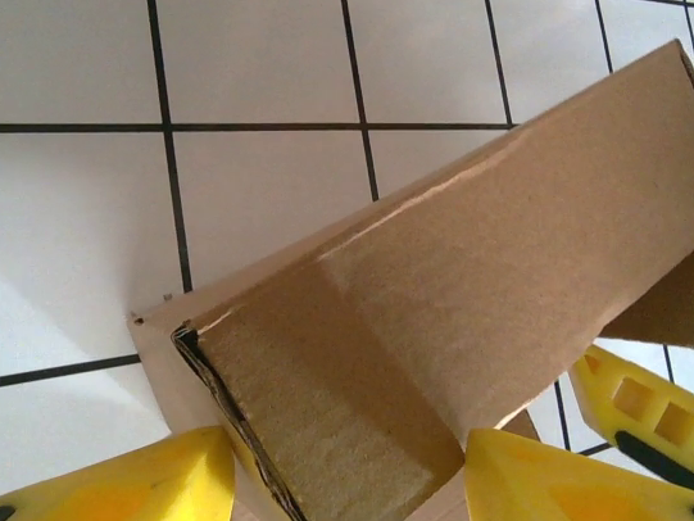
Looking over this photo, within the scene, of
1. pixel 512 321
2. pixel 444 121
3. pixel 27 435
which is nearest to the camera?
pixel 512 321

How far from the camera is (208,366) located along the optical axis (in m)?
0.07

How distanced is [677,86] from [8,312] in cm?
23.7

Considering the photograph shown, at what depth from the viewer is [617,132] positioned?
123 mm

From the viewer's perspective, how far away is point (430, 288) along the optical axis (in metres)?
0.09

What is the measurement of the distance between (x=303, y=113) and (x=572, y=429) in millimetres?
237

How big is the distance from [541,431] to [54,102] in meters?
0.30

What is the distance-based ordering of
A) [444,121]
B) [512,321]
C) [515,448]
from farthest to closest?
[444,121] > [512,321] > [515,448]

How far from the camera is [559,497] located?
0.07 metres

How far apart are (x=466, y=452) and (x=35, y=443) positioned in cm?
17.9

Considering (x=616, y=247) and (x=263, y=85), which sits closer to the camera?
(x=616, y=247)

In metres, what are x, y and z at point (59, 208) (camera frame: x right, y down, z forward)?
(-0.119, -0.021, 0.207)

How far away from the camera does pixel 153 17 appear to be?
0.23 meters

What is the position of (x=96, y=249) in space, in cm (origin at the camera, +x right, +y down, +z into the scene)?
(-10.5, -0.5, 21.0)

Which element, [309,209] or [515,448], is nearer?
[515,448]

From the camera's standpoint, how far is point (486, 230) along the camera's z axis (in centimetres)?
10.2

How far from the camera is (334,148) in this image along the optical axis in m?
0.26

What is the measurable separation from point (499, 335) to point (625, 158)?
0.06m

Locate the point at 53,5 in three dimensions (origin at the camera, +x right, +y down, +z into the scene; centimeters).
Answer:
(-12.6, -11.0, 21.6)

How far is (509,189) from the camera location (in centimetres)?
10.7

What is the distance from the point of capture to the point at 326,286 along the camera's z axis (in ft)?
0.28

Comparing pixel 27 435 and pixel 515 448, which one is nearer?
pixel 515 448
